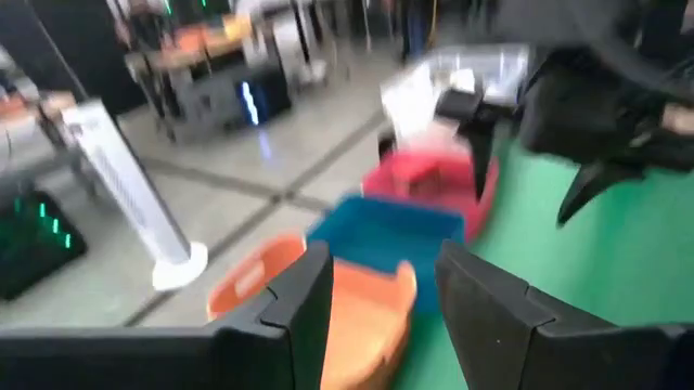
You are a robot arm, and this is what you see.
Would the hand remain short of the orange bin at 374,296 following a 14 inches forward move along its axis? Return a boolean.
False

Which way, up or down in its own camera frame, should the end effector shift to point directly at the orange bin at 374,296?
Down.

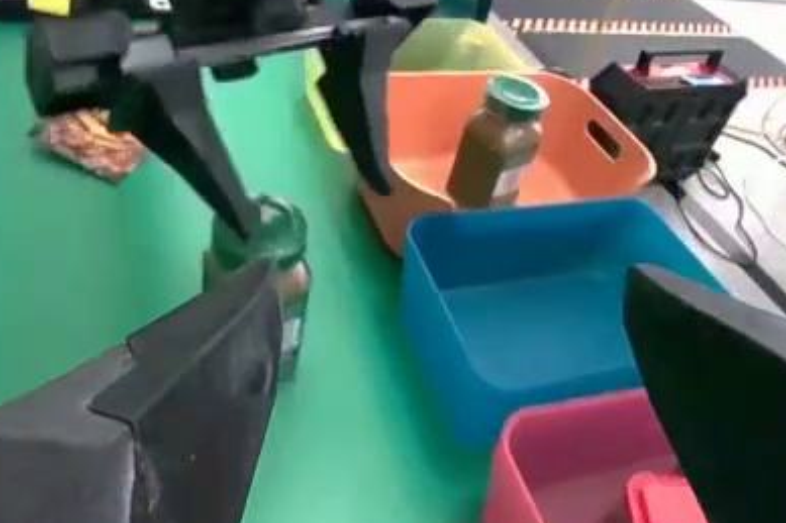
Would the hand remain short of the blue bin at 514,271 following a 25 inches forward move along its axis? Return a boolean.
False

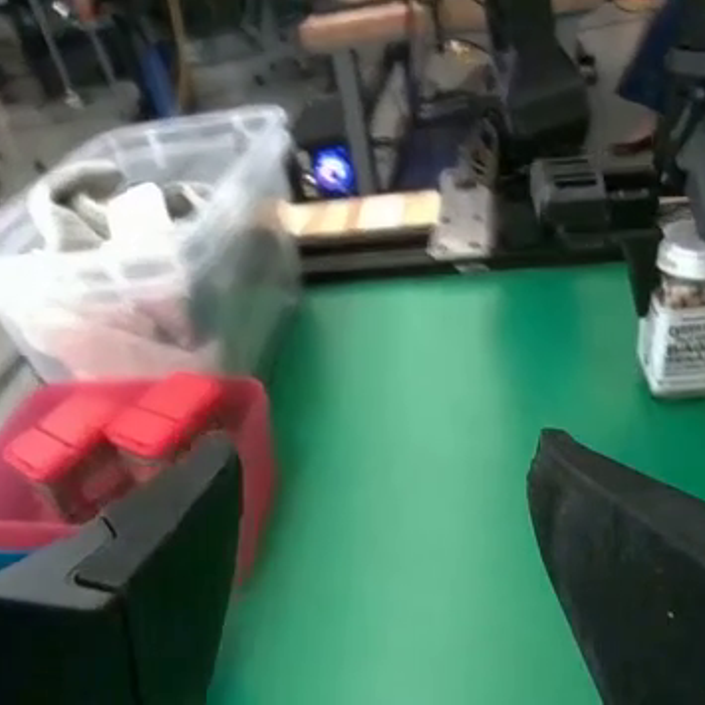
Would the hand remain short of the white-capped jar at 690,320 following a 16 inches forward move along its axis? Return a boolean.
False

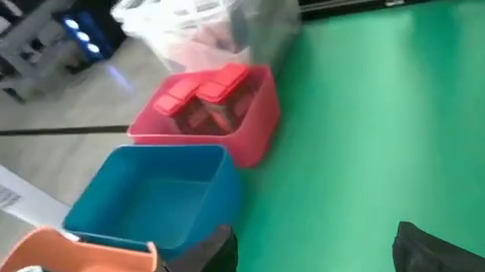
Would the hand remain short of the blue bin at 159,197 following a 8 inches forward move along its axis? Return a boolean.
True

